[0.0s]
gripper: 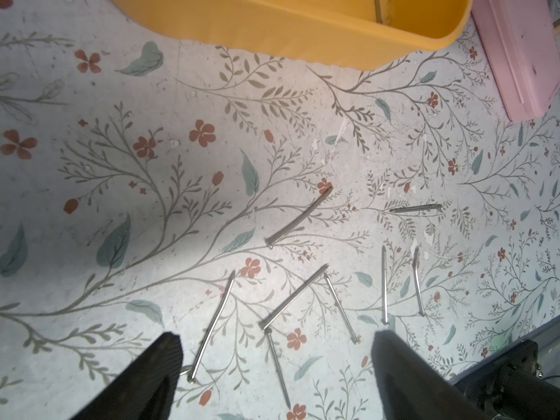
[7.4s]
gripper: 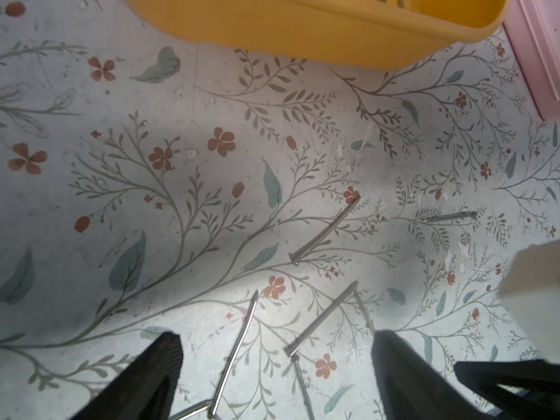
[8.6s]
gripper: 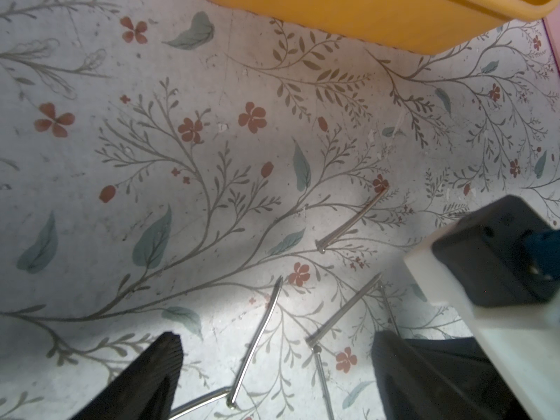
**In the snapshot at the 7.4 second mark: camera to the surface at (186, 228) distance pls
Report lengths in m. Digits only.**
0.137

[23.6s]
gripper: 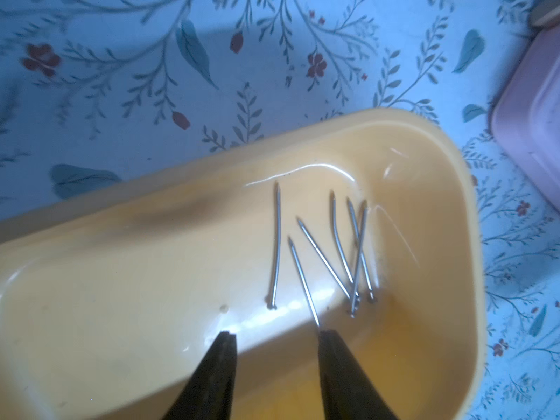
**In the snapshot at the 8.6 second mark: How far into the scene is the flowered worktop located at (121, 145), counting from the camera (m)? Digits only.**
0.112

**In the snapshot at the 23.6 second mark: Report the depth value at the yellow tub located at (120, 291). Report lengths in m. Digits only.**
0.127

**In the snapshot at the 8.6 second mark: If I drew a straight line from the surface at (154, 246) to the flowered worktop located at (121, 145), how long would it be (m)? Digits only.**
0.049

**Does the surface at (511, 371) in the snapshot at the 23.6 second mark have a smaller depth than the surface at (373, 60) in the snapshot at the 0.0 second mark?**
No

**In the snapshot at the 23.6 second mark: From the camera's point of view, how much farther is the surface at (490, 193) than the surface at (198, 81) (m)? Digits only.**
0.068

